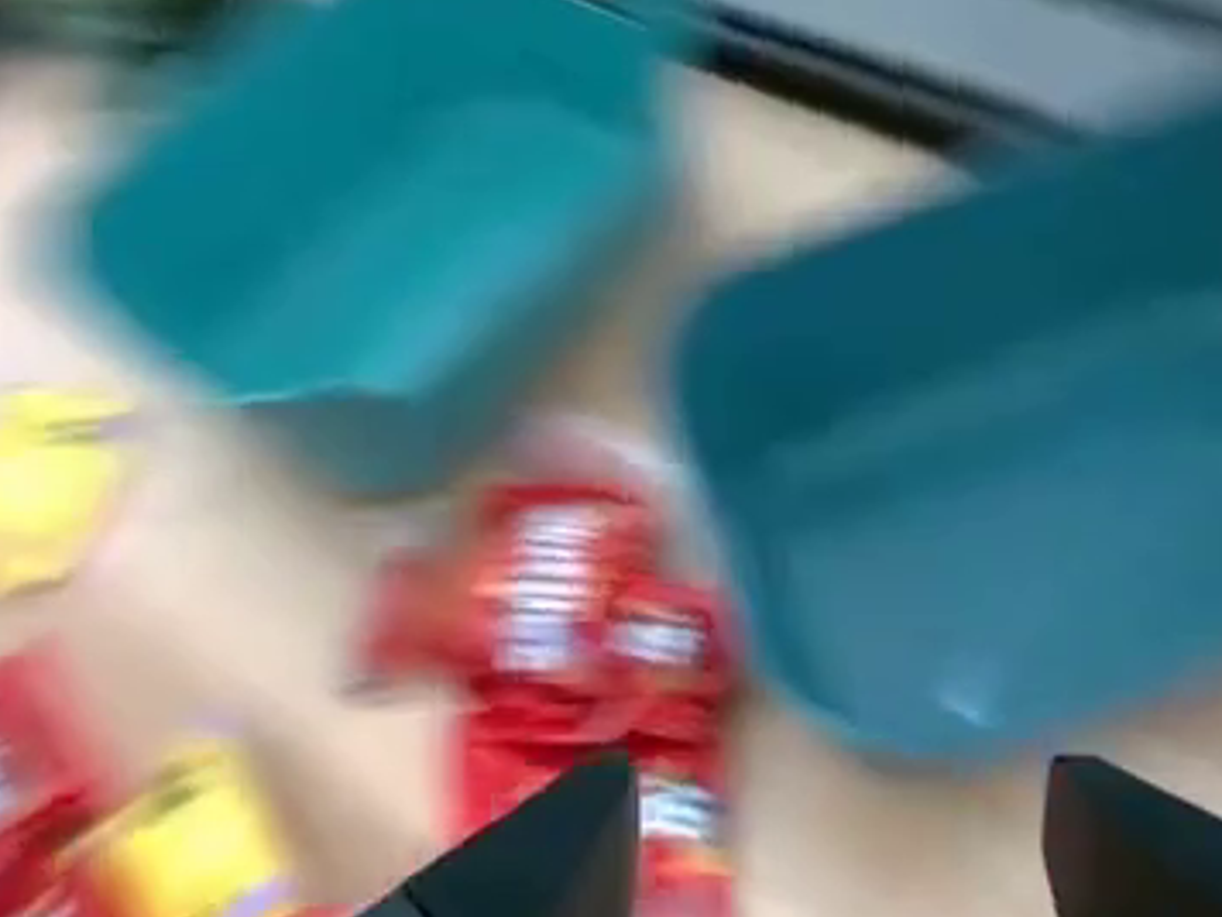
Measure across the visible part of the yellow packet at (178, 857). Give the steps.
Physical size: about 5.1 cm
Edge pixels: (105, 888), (270, 819)
Size in pixels = sqrt((270 - 105)^2 + (888 - 819)^2) = 179 px
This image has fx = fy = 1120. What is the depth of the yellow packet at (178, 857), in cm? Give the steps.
Distance from the camera = focal length * physical size / size in pixels = 1120 * 5.1 / 179 = 31.9 cm
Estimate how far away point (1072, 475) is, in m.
0.335
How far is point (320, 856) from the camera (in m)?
0.329
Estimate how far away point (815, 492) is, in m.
0.348
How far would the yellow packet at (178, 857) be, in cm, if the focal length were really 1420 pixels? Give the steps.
Distance from the camera = focal length * physical size / size in pixels = 1420 * 5.1 / 179 = 40.5 cm
